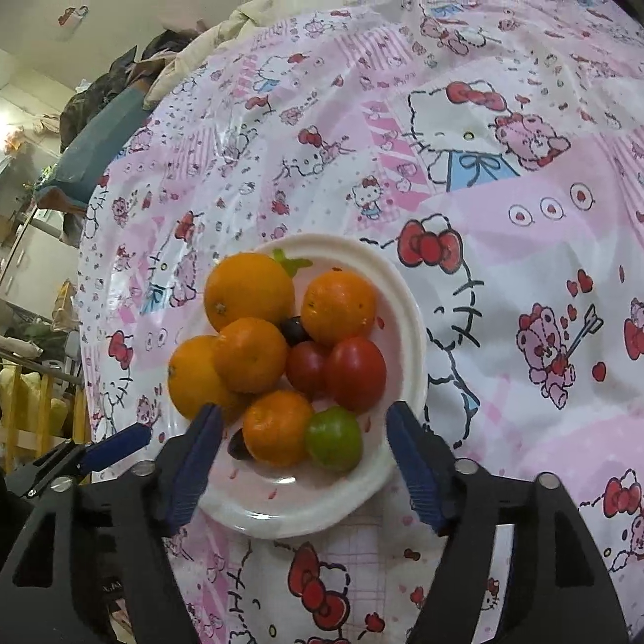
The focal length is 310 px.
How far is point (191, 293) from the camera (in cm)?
27.4
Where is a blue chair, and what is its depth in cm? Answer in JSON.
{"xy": [93, 144], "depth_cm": 40.8}
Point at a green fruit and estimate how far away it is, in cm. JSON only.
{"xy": [334, 438], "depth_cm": 13.9}
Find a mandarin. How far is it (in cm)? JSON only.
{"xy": [277, 427], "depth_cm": 15.6}
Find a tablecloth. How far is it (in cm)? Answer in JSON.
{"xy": [539, 247], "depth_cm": 12.0}
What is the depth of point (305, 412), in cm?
16.1
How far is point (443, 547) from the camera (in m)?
0.108
